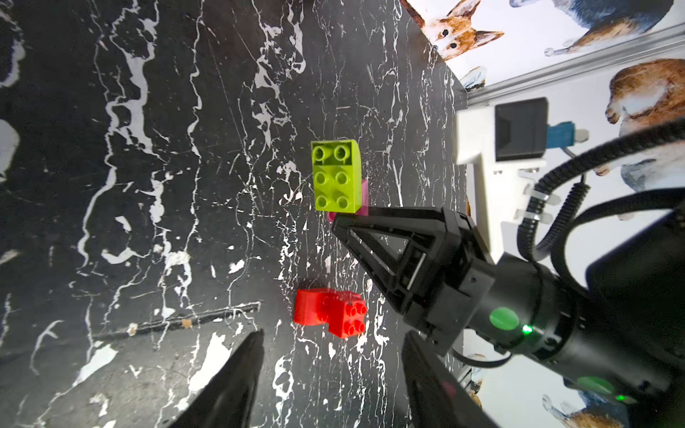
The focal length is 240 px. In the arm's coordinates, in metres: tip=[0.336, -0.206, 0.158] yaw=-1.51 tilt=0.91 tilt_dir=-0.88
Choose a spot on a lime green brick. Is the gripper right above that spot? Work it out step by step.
Lime green brick: at (336, 159)
Going straight down, the gripper lands at: (205, 278)
Offset right in the image ≈ 0.046 m
Offset up in the image ≈ 0.082 m
Image right, in the arm's axes = (cos(yaw), sin(yaw)) = (cos(-1.51), sin(-1.51)) = (0.061, -0.998)
Image up, in the arm's axes = (-sin(yaw), cos(yaw)) = (0.998, 0.061)
Move = offset right · image right + offset up · image up = 0.046 · (0.061, -0.998) + 0.082 · (0.998, 0.061) = (0.085, -0.041) m
Goal = tip + move = (0.336, -0.206) + (0.085, -0.041) = (0.421, -0.247) m
Distance to move = √(0.085² + (-0.041)²) = 0.094 m
Lined up (within 0.02 m)? 0.094 ≥ 0.02, so no
